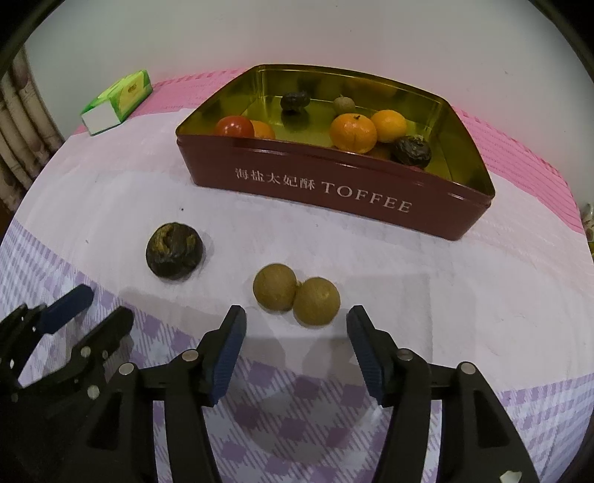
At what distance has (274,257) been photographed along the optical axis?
0.463ft

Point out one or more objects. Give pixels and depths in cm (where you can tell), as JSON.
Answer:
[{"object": "curtain", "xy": [22, 123]}, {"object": "red fruit", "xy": [234, 126], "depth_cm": 12.9}, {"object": "dark wrinkled fruit", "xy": [174, 252], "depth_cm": 12.0}, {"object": "dark red toffee tin", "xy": [334, 189], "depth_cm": 14.1}]

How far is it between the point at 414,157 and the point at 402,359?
0.546 ft

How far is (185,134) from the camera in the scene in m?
0.128

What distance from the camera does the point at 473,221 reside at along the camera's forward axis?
12.4 cm

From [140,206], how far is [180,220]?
2.05 inches

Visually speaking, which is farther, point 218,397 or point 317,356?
point 317,356

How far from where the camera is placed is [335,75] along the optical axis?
0.205 meters

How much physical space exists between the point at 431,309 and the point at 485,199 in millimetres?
79

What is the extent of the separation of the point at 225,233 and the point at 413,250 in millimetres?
129

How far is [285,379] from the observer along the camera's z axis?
0.353 ft

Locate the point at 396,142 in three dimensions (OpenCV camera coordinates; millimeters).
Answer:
(91, -99, 177)

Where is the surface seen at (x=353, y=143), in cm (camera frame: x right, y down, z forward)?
(4.7, -8.9, 16.9)

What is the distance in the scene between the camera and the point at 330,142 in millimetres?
198

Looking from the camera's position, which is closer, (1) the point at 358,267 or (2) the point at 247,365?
(2) the point at 247,365

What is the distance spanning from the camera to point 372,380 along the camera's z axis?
0.073 m

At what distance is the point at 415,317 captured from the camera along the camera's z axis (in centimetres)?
12.1
